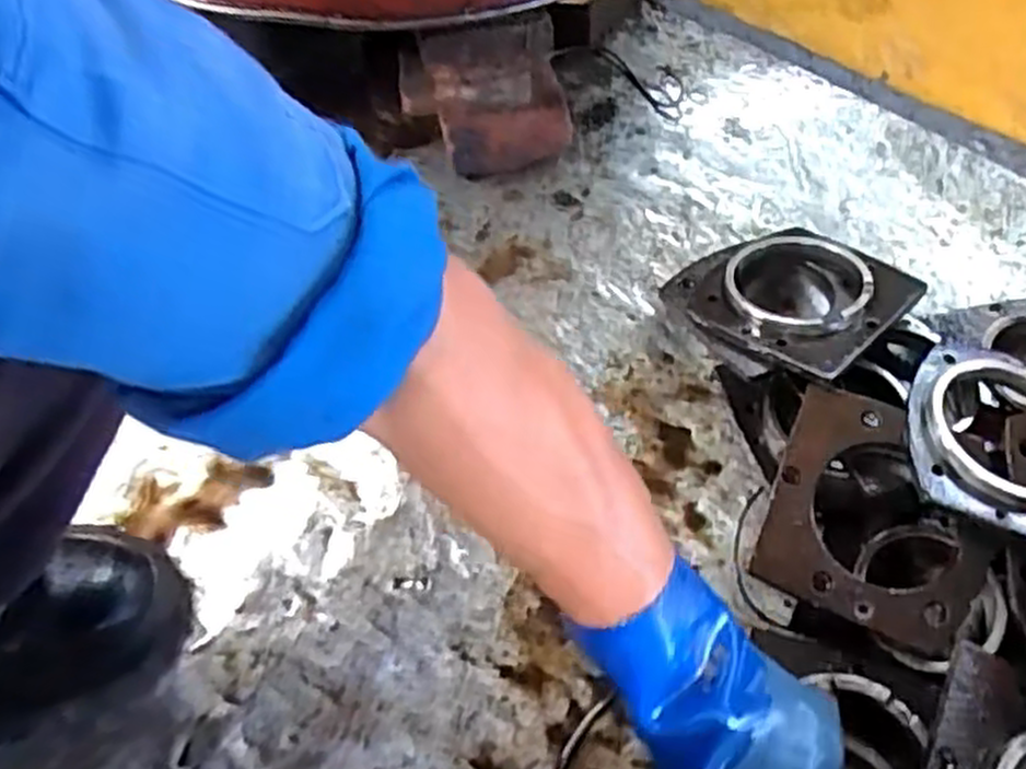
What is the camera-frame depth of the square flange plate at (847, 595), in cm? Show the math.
Edges: (777, 467), (989, 568)
Actual size across the line of sight ≈ 16.3 cm
Apparent size = √((989 − 777)² + (568 − 467)²) = 235 px
Focal length ≈ 880 px
Distance from the camera = focal length × actual size ÷ apparent size = 880 × 16.3 ÷ 235 = 61.0 cm
